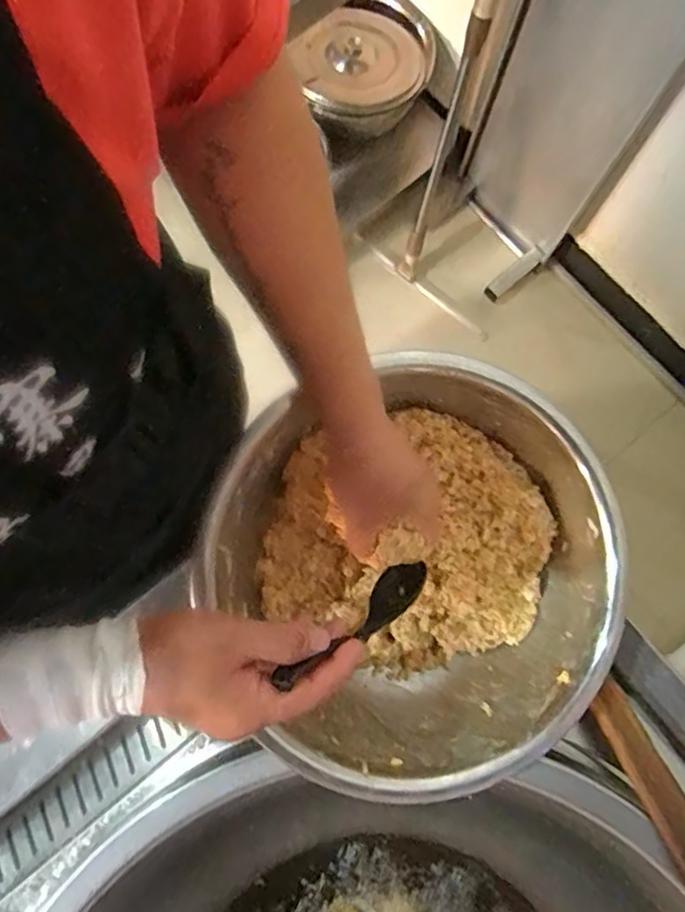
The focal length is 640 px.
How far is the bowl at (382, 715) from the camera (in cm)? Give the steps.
Edges: (407, 352), (407, 803)
Actual size across the view ≈ 41.6 cm
Size in the image = 803 - 352 = 451 px
Distance = focal length * actual size / size in the image = 640 * 41.6 / 451 = 59.0 cm
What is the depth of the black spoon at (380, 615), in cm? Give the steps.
Edges: (282, 692), (425, 564)
Actual size across the view ≈ 13.3 cm
Size in the image = sqrt((425 - 282)^2 + (692 - 564)^2) = 192 px
Distance = focal length * actual size / size in the image = 640 * 13.3 / 192 = 44.3 cm
